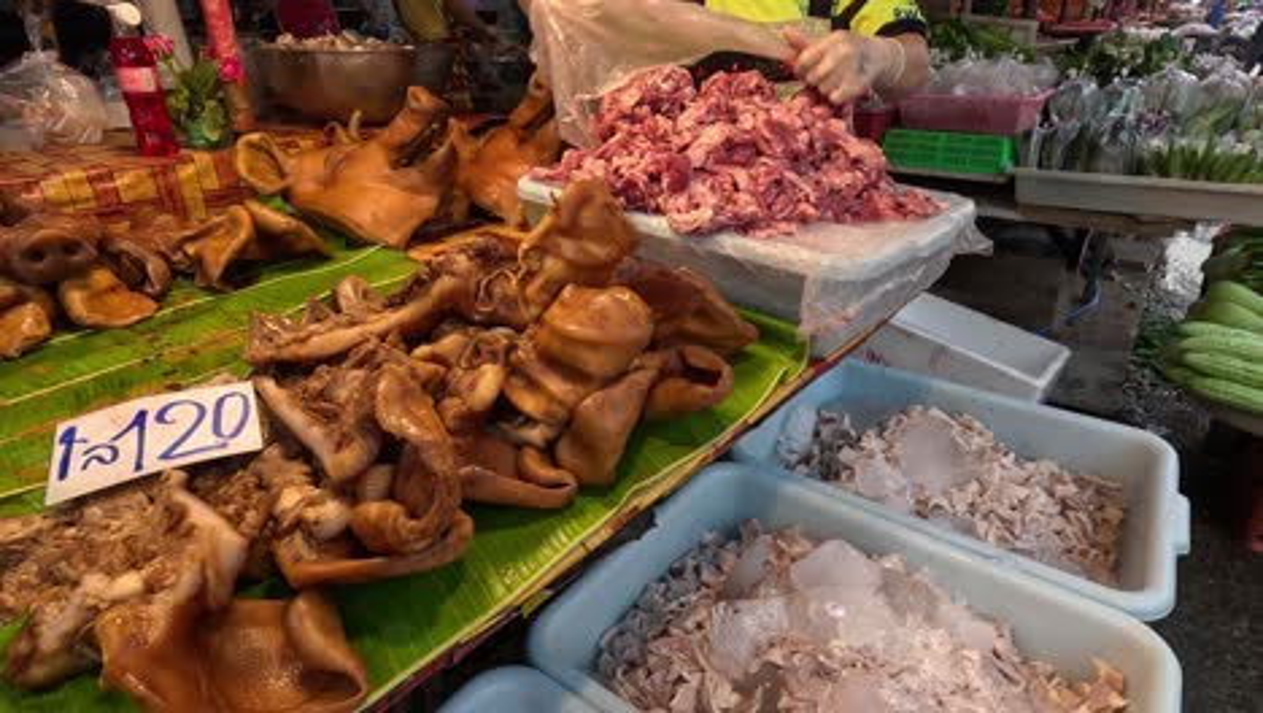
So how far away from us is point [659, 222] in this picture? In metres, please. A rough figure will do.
1.2 m.

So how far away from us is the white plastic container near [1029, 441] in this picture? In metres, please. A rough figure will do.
1.4 m.

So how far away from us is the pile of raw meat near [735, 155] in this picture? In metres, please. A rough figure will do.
1.2 m.

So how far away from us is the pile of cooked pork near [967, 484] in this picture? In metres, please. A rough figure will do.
1.4 m.

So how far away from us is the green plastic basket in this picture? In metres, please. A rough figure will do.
2.3 m.

